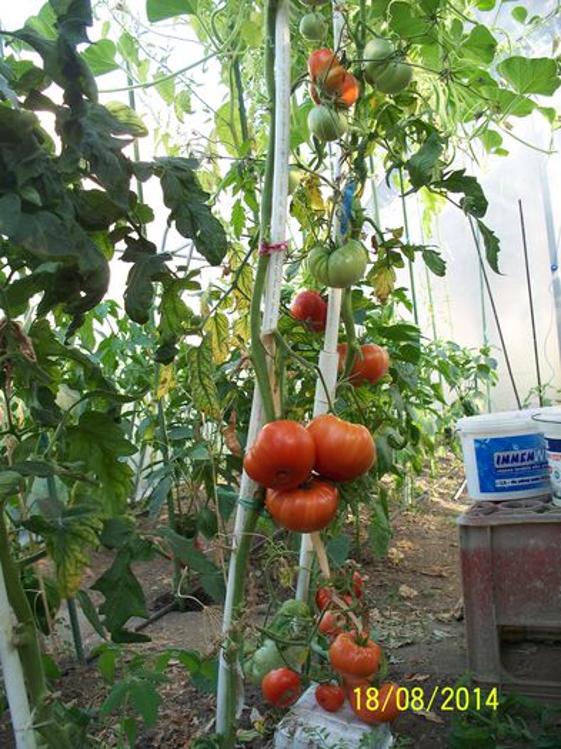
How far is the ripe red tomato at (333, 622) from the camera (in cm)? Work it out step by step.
Endpoints: (331, 610), (331, 638)
Physical span ≈ 4.8 cm
Span in pixels = 638 − 610 = 28 px
Focal length ≈ 690 px
Depth = focal length × physical span ÷ span in pixels = 690 × 4.8 ÷ 28 = 118.3 cm
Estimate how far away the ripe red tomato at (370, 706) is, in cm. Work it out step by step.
Endpoints: (349, 702), (397, 702)
Physical span ≈ 7.9 cm
Span in pixels = 397 − 349 = 48 px
Depth = focal length × physical span ÷ span in pixels = 690 × 7.9 ÷ 48 = 113.6 cm
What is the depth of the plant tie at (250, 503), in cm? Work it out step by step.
Endpoints: (238, 504), (263, 504)
Physical span ≈ 3.9 cm
Span in pixels = 263 − 238 = 25 px
Depth = focal length × physical span ÷ span in pixels = 690 × 3.9 ÷ 25 = 107.6 cm
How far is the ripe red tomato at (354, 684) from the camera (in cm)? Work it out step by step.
Endpoints: (342, 680), (371, 680)
Physical span ≈ 4.9 cm
Span in pixels = 371 − 342 = 29 px
Depth = focal length × physical span ÷ span in pixels = 690 × 4.9 ÷ 29 = 116.6 cm
